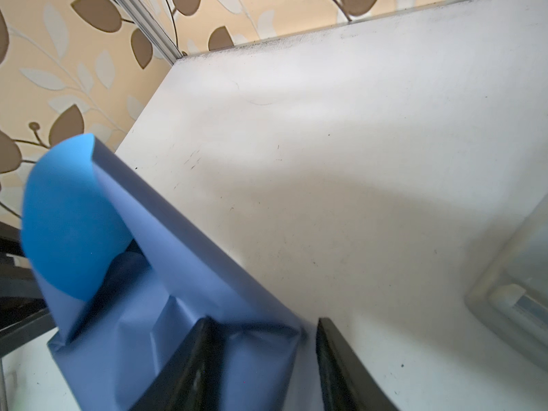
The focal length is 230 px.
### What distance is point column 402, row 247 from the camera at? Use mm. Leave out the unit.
198

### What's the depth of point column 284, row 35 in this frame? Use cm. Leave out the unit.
44

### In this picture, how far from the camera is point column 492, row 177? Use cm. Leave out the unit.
19

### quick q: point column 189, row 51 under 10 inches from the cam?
no

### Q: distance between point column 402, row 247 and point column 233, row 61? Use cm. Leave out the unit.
46

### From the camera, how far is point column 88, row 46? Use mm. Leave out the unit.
516

